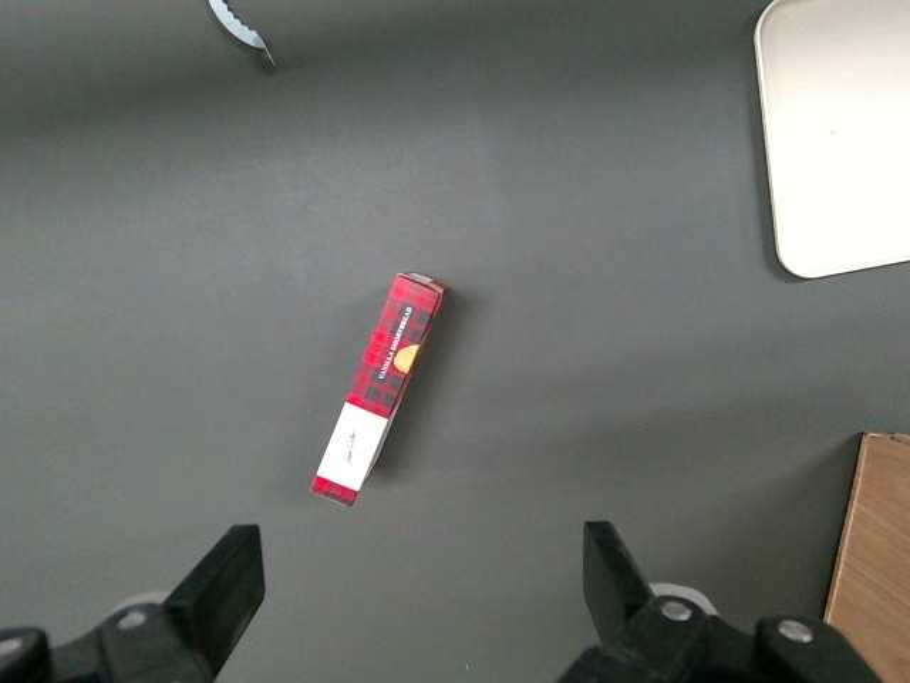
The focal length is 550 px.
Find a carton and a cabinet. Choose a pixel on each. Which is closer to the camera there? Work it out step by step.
Carton: pixel (377, 387), depth ≈ 47.7 cm
Cabinet: pixel (870, 557), depth ≈ 53.4 cm
Comparison: 47.7 < 53.4
Closer: carton
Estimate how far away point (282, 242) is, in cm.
54.3
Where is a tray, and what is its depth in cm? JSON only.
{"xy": [839, 134], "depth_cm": 51.6}
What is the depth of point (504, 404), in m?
0.563
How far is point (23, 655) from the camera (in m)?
0.089
